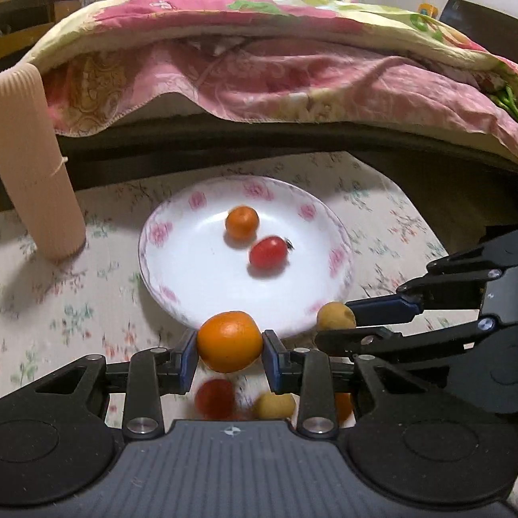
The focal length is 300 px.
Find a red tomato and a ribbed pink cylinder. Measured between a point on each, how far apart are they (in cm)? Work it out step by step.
Red tomato: at (268, 251), depth ≈ 24.9 cm
Ribbed pink cylinder: at (29, 167), depth ≈ 18.6 cm
Offset across the image ≈ 20.1 cm
Depth offset = 24.9 - 18.6 = 6.3 cm
Straight-line distance = √(offset across the image² + depth offset²) = √(20.1² + 6.3²) = 21.1 cm
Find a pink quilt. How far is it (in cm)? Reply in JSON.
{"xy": [273, 79], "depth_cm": 26.4}
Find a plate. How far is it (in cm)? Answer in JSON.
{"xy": [169, 294], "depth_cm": 22.5}
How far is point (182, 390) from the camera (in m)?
0.103
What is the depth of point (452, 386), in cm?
7.6
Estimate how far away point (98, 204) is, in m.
0.315
